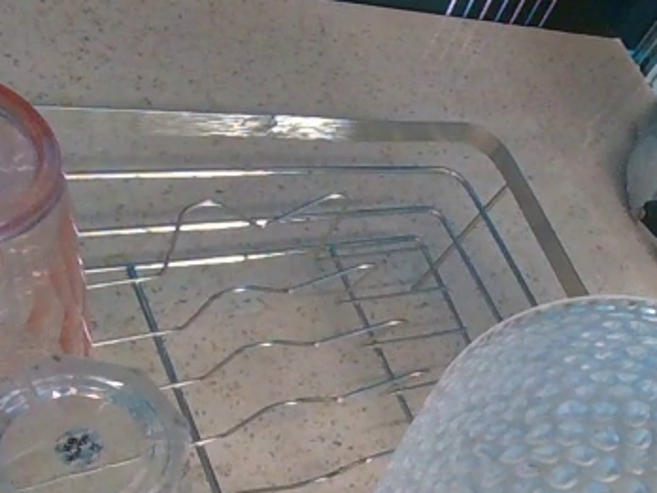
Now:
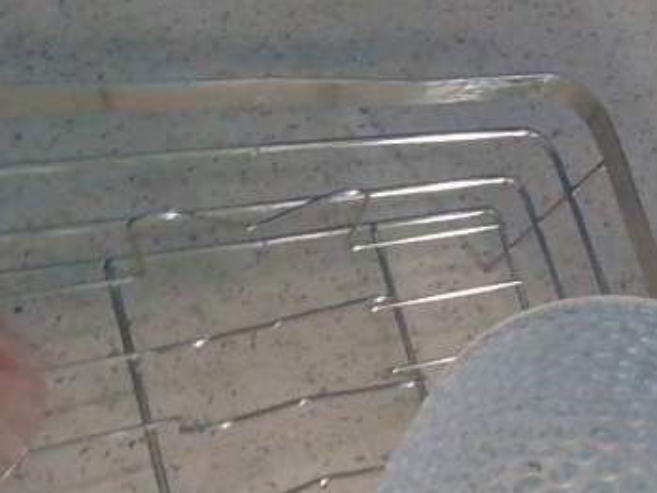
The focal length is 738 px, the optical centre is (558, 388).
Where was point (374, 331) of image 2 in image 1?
[260, 483]
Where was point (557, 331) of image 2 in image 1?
moved
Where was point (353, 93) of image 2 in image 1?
[240, 272]
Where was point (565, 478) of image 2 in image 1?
moved
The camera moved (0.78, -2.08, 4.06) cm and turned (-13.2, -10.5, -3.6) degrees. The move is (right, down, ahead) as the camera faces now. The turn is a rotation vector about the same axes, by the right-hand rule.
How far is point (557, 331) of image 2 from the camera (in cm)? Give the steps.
Match in image 1: it moved, so can't triangulate
Estimated depth ≈ 9.4 cm
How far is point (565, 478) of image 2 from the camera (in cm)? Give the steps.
Match in image 1: it moved, so can't triangulate
Estimated depth ≈ 7.4 cm
